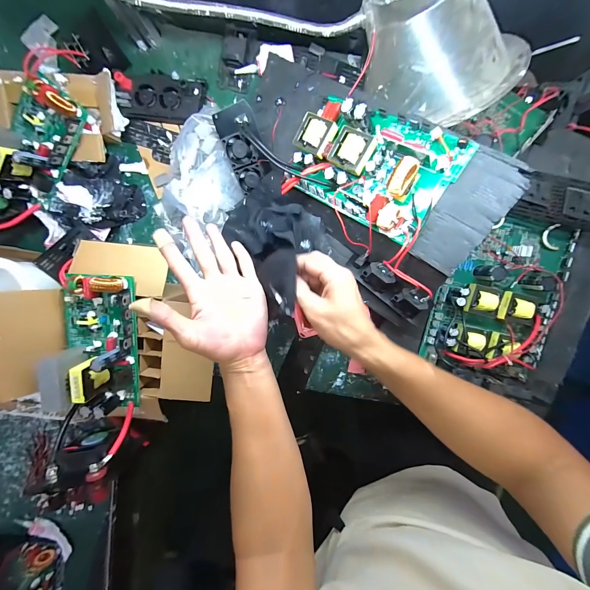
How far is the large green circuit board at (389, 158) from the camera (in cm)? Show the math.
Edge pixels: (302, 119), (442, 194)
True size ≈ 19.9 cm
Size in the image = √((442 − 302)² + (194 − 119)²) = 159 px
Focal length ≈ 270 px
Depth = focal length × true size / size in the image = 270 × 19.9 / 159 = 33.8 cm
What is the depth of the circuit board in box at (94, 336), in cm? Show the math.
Edge pixels: (88, 275), (88, 416)
True size ≈ 18.6 cm
Size in the image = 416 − 275 = 141 px
Depth = focal length × true size / size in the image = 270 × 18.6 / 141 = 35.6 cm
